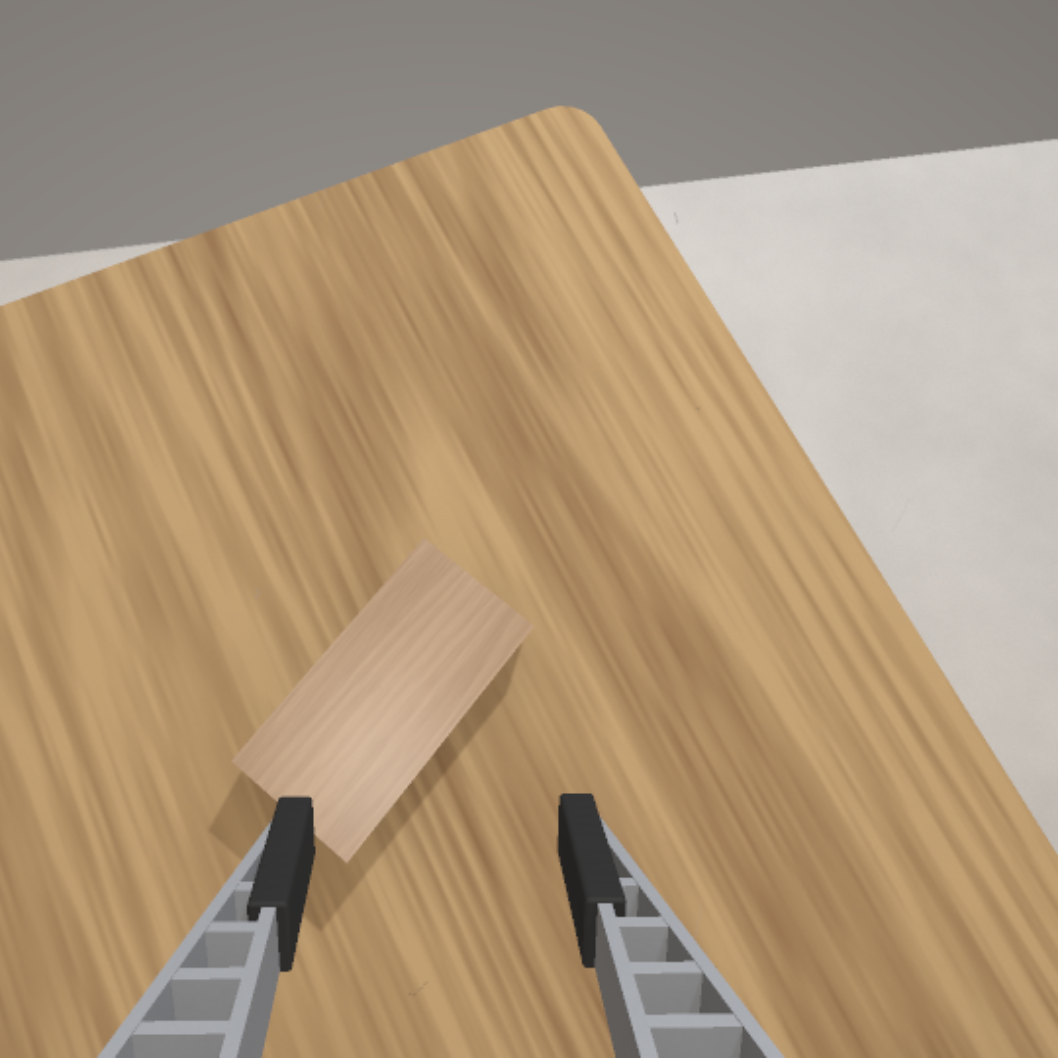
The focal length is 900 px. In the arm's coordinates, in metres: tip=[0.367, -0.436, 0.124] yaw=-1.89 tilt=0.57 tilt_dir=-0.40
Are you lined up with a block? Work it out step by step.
Block: pixel (384, 696)
Going straight down, the gripper lands at: (417, 817)
Error right in the picture ~ -0.011 m
Error up in the picture ~ 0.035 m
Picture right, in the arm's axes = (cos(yaw), sin(yaw)) = (cos(-1.89), sin(-1.89)) = (-0.314, -0.949)
Picture up, in the arm's axes = (-sin(yaw), cos(yaw)) = (0.949, -0.314)
Move = error right * picture right + error up * picture up = -0.011 * (-0.314, -0.949) + 0.035 * (0.949, -0.314) = (0.037, -0.001) m
Target = tip + move = (0.367, -0.436) + (0.037, -0.001) = (0.404, -0.437) m
Length of the move = sqrt(0.037**2 + (-0.001)**2) = 0.037 m
Lined up (within 0.02 m)? 0.037 >= 0.02, so no
